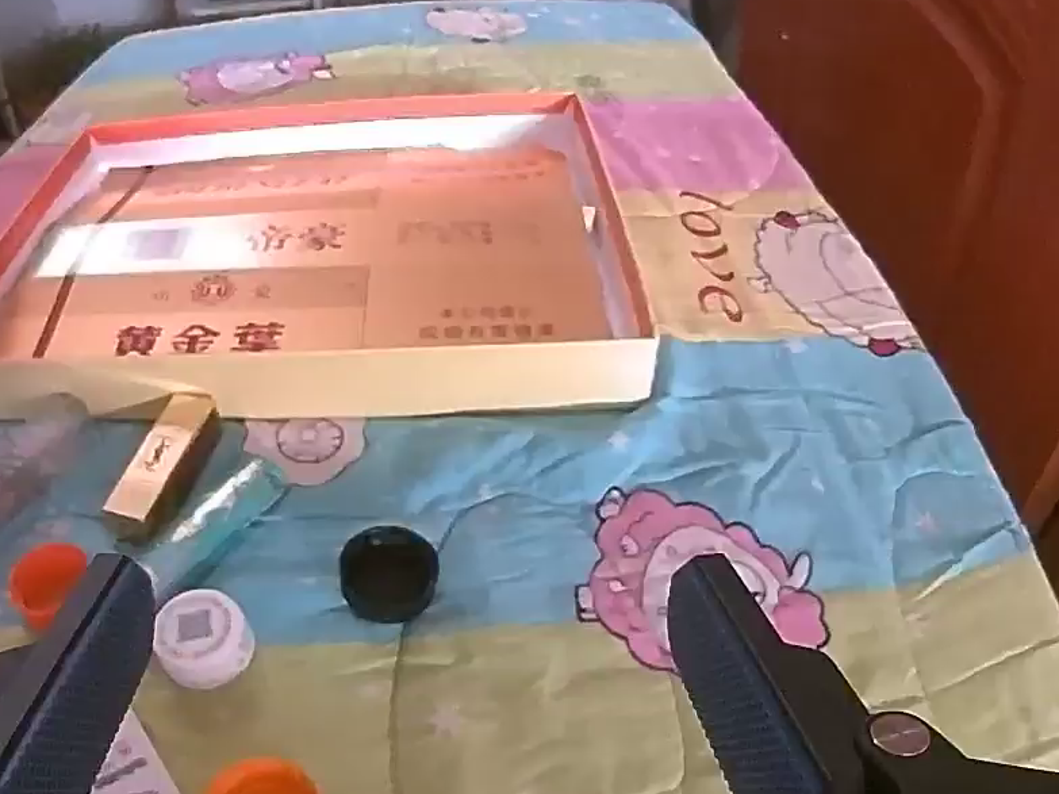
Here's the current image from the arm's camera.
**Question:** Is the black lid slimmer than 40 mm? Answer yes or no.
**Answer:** Yes

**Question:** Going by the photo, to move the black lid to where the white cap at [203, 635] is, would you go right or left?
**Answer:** Left

